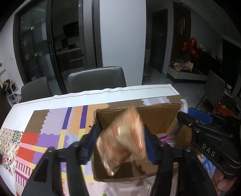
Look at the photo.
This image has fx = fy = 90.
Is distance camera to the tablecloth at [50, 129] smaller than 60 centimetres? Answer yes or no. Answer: Yes
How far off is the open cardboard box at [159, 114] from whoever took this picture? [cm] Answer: 23.3 centimetres
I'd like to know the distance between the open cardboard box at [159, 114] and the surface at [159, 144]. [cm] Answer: 17.5 centimetres
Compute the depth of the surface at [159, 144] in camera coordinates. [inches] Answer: 2.9 inches
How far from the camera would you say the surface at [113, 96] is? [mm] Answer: 496 millimetres
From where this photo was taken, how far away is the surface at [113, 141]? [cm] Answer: 9.5 centimetres
